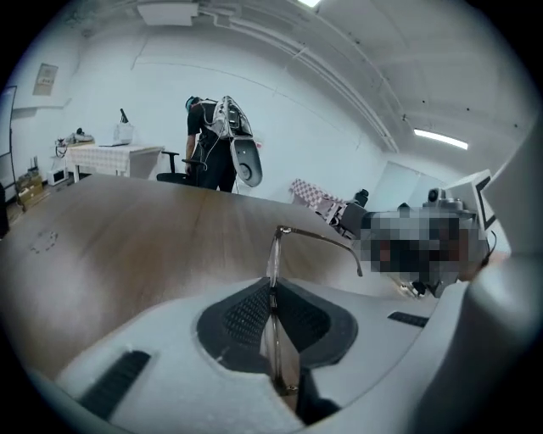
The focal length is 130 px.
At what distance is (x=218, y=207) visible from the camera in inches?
17.01

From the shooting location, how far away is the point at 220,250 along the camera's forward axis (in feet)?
0.89

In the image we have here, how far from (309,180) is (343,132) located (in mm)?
1443

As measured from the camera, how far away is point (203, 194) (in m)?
0.48

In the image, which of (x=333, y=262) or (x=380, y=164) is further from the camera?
(x=380, y=164)

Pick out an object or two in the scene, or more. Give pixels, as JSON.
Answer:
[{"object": "glasses", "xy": [273, 254]}]

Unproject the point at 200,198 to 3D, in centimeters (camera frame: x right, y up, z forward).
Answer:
(-26.6, 5.8, 44.2)

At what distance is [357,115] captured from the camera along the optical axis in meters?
2.35

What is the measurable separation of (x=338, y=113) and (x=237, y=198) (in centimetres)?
317.5

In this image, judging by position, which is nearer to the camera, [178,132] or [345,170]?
[178,132]

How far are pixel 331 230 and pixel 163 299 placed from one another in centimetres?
65.1

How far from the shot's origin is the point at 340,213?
229.4cm

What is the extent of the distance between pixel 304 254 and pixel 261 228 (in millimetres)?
155

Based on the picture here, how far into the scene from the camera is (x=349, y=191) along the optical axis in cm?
332.4

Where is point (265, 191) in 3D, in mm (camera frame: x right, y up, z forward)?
(-134, 446, 2518)

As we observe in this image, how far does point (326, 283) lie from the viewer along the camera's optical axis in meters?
0.28

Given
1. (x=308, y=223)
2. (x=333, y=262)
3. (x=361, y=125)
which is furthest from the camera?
(x=361, y=125)

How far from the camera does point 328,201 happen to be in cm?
233.2
